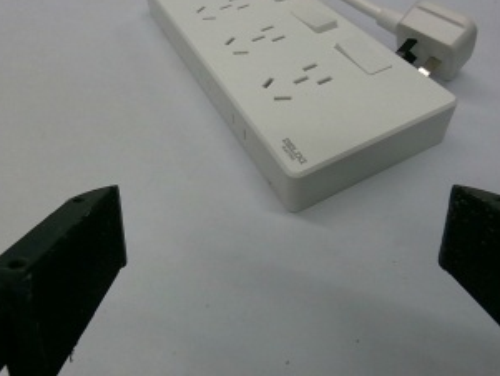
Prompt: If a robot used the power strip's position as its estimate of where the plug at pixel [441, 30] is, which way would that estimate be off in the image, left or right?
Response: left

Prompt: Suppose the plug and the power strip trade spots. Would the plug then be the one farther left in the image?
Response: yes

Prompt: If the image were displayed upside down on a monitor, which of the plug or the power strip would a viewer see further down the screen?
Response: the plug

